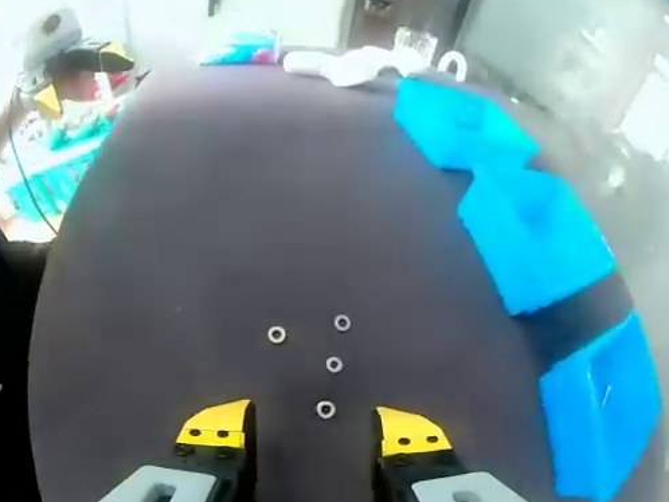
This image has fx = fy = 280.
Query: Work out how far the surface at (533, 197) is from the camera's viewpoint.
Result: 9.9 in.
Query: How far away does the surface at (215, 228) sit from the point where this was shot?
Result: 7.3 in.
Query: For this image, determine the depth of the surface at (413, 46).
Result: 18.0 in.
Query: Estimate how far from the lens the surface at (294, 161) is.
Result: 9.4 in.
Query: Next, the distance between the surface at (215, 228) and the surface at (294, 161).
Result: 3.7 in.
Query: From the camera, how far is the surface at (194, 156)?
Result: 8.9 in.
